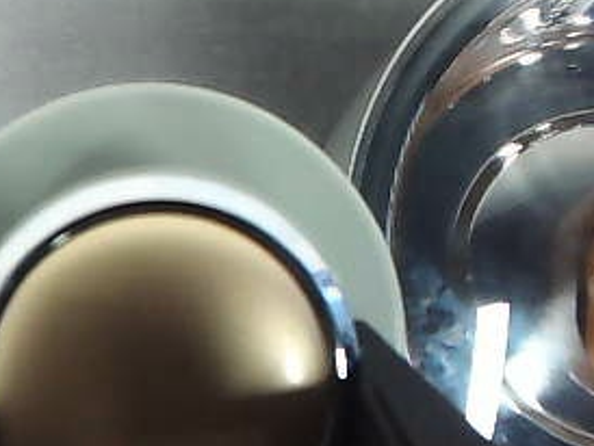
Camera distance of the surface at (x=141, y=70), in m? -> 0.467 m
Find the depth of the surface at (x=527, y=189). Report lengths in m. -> 0.429 m
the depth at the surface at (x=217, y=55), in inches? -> 18.5 in
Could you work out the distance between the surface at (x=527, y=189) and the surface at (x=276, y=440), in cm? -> 33.9 cm
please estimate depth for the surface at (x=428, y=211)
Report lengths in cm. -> 41.6 cm
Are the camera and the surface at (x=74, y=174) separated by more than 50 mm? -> Yep
